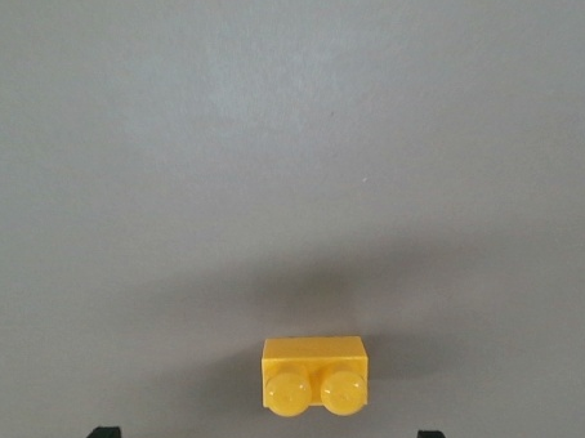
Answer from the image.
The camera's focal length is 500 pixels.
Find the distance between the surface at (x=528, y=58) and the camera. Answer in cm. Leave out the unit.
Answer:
30.5
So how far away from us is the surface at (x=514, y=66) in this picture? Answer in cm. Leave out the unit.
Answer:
30.6
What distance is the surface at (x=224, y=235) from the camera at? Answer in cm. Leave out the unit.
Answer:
31.5
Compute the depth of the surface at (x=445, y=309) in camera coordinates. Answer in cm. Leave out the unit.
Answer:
32.0
